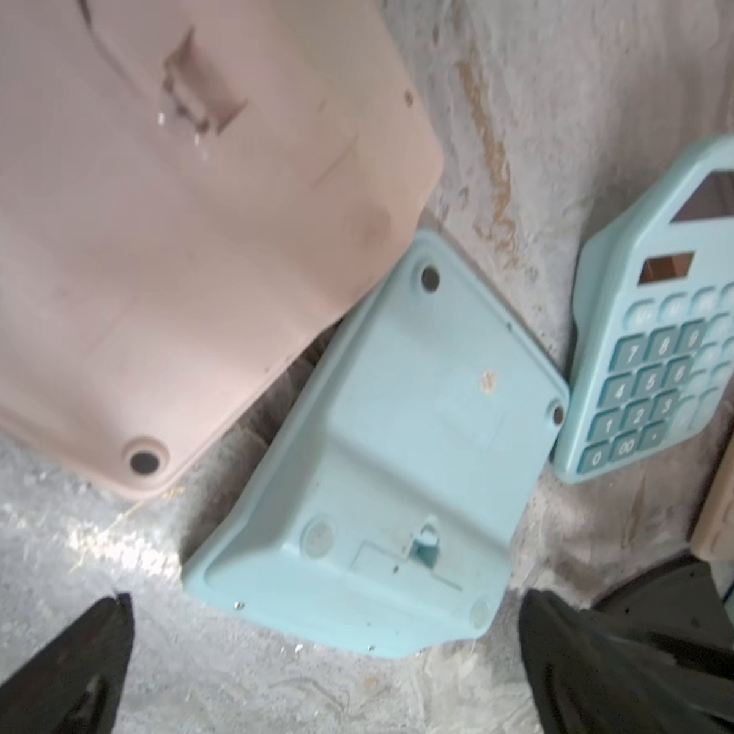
If this photo were rotated a quarter turn clockwise, which part would the teal calculator end up in, top or bottom? Bottom.
If the teal calculator were pushed to the right in the image, would it end up nearer the photo's centre? No.
